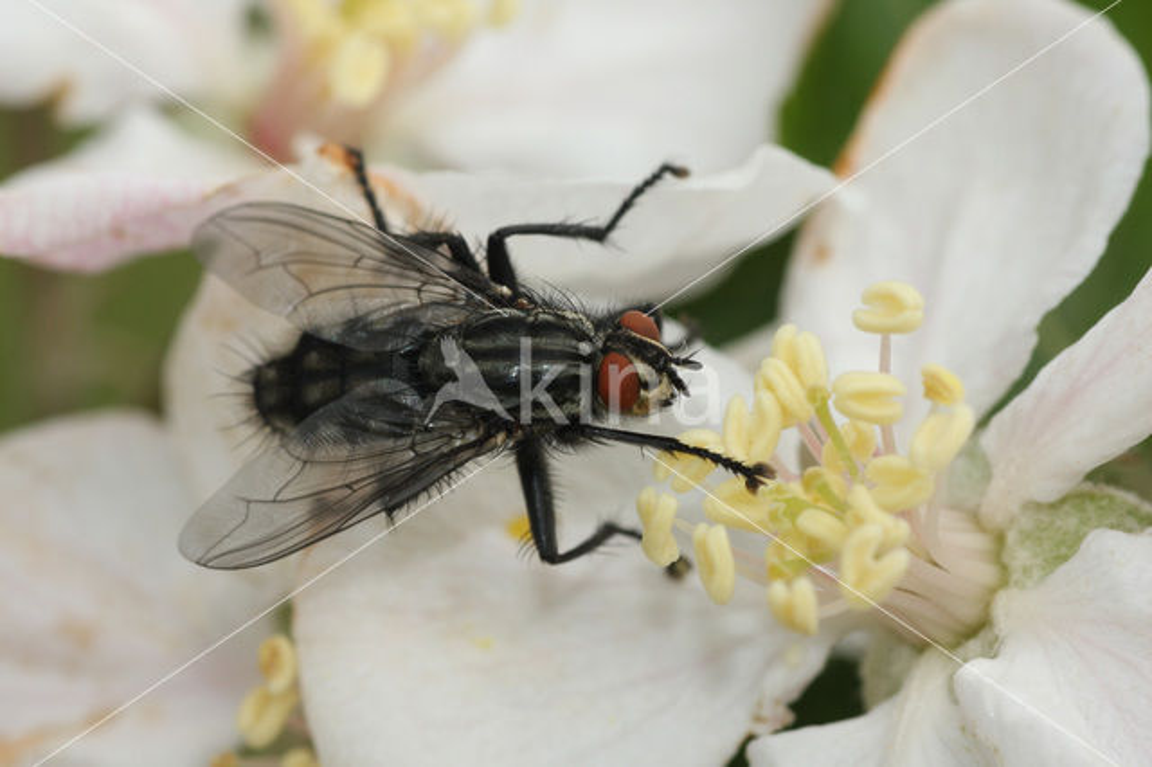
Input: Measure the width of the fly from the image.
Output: 9 millimeters
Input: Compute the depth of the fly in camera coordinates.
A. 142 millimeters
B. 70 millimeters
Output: B
